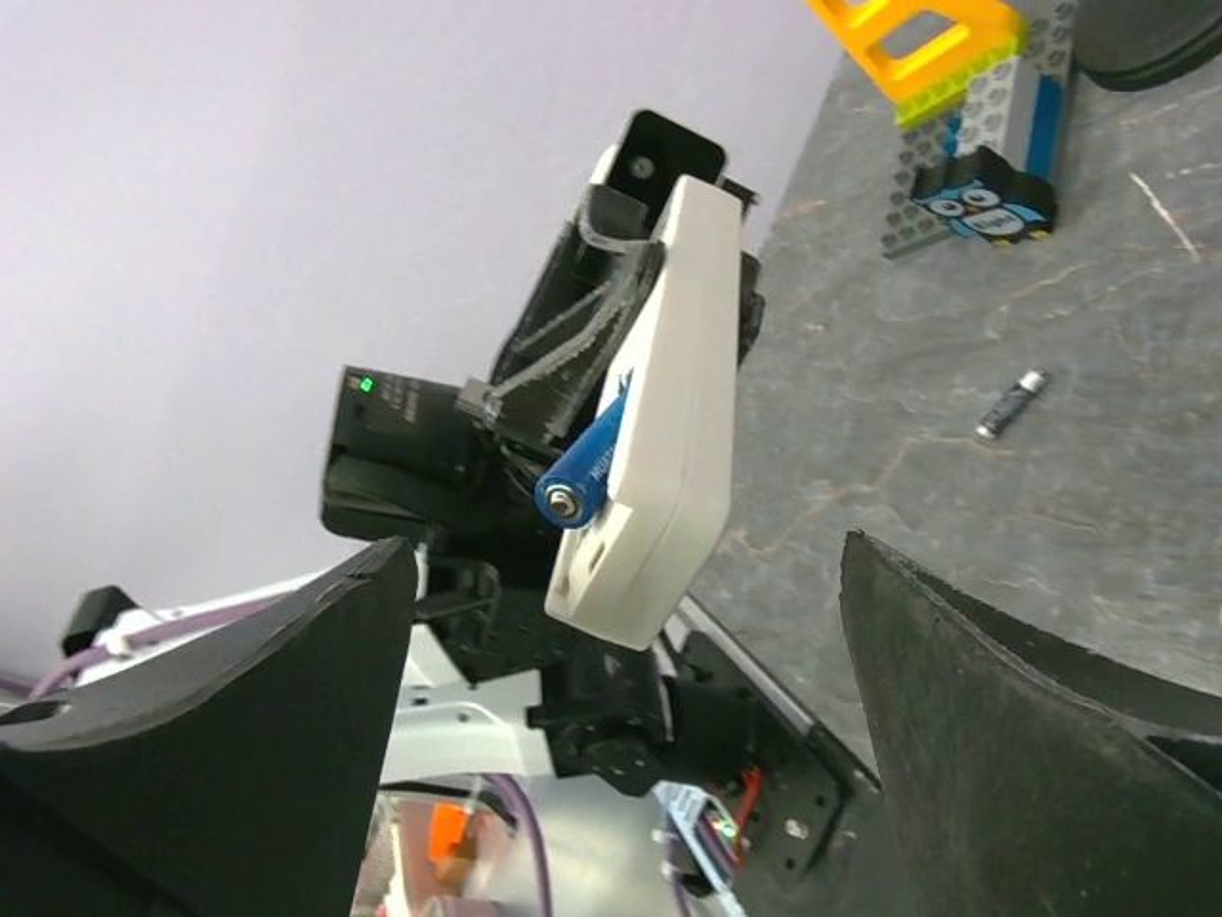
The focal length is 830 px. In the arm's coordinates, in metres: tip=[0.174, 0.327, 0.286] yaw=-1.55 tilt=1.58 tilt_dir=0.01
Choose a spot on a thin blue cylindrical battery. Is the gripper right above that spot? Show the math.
Thin blue cylindrical battery: pixel (573, 488)
Going straight down, the gripper lands at: (625, 555)
Offset right in the image ≈ 0.011 m (measured parallel to the ground, though from here the point appears left of the landing spot)
Offset up in the image ≈ 0.001 m
Image right, in the arm's axes = (cos(yaw), sin(yaw)) = (cos(-1.55), sin(-1.55)) = (0.021, -1.000)
Image up, in the arm's axes = (-sin(yaw), cos(yaw)) = (1.000, 0.021)
Move = offset right · image right + offset up · image up = 0.011 · (0.021, -1.000) + 0.001 · (1.000, 0.021) = (0.001, -0.011) m
New position = tip + move = (0.174, 0.327) + (0.001, -0.011) = (0.175, 0.316) m
Distance to move = √(0.001² + (-0.011)²) = 0.011 m
Lined up (within 0.02 m)? 0.011 < 0.02, so yes
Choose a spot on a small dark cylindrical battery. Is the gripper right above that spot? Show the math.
Small dark cylindrical battery: pixel (1033, 381)
Going straight down, the gripper lands at: (625, 555)
Offset right in the image ≈ -0.036 m (measured parallel to the ground, though from here the point appears right of the landing spot)
Offset up in the image ≈ 0.216 m
Image right, in the arm's axes = (cos(yaw), sin(yaw)) = (cos(-1.55), sin(-1.55)) = (0.021, -1.000)
Image up, in the arm's axes = (-sin(yaw), cos(yaw)) = (1.000, 0.021)
Move = offset right · image right + offset up · image up = -0.036 · (0.021, -1.000) + 0.216 · (1.000, 0.021) = (0.215, 0.041) m
New position = tip + move = (0.174, 0.327) + (0.215, 0.041) = (0.389, 0.368) m
Distance to move = √(0.215² + 0.041²) = 0.219 m
Lined up (within 0.02 m)? 0.219 ≥ 0.02, so no
